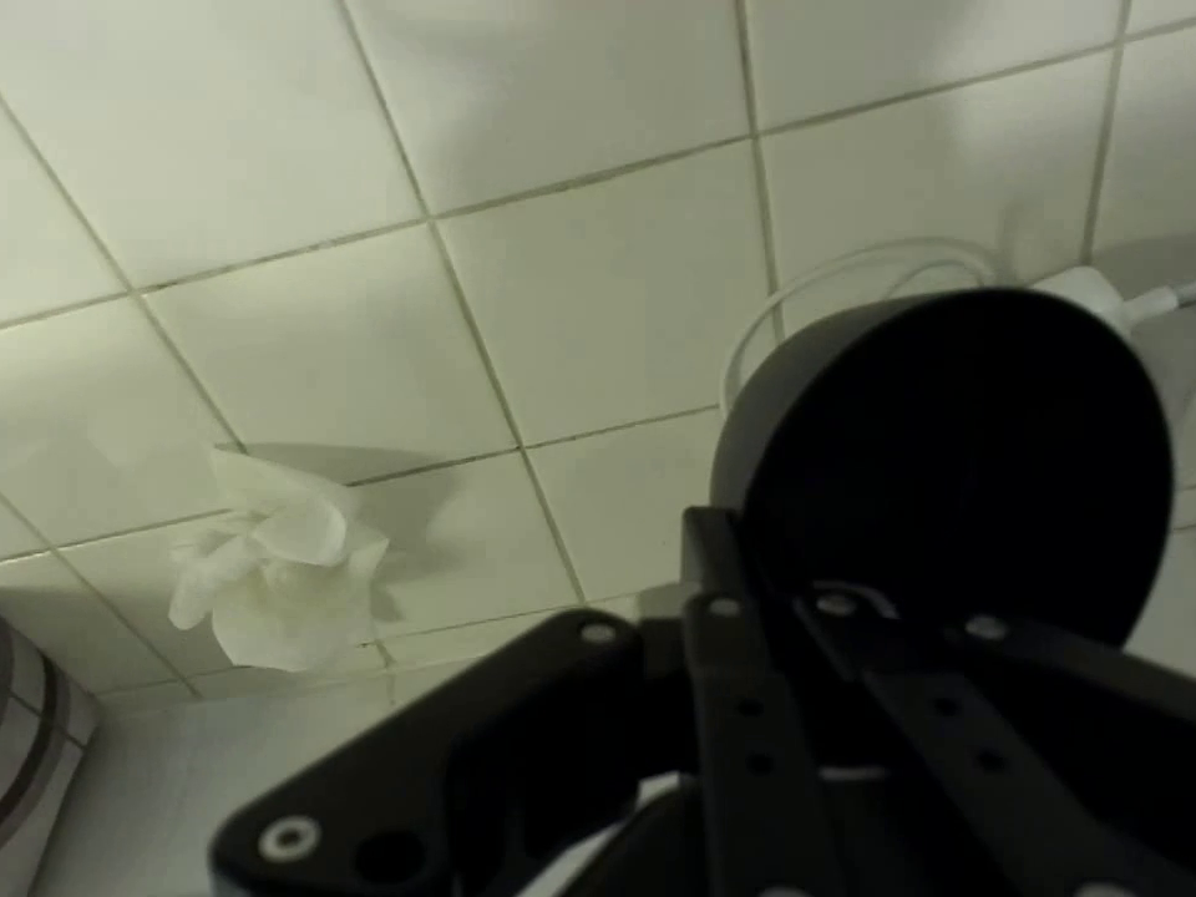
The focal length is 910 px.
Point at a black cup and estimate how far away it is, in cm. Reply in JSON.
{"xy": [952, 462], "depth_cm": 20.5}
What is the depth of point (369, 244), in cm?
31.8
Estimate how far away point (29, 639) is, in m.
0.46
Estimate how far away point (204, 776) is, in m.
0.47
